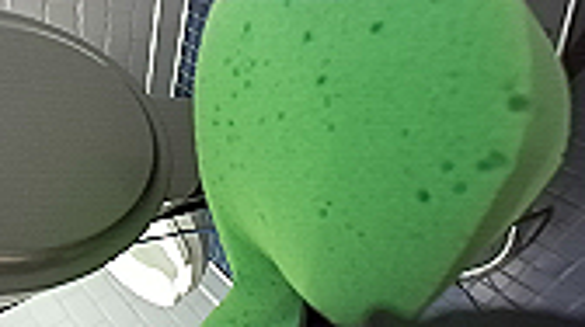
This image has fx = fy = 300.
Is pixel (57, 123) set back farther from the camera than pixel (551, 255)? no
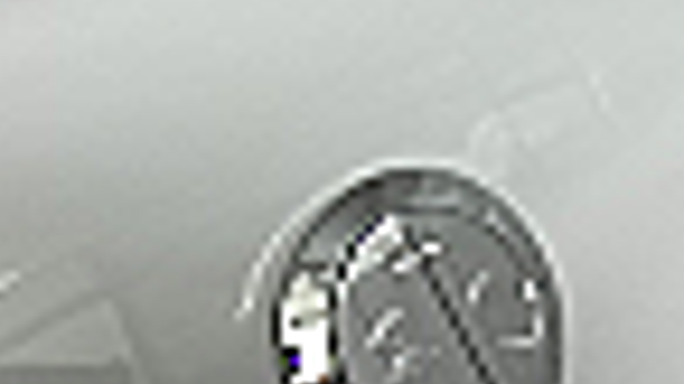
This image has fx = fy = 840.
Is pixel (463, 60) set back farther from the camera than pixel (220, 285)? yes
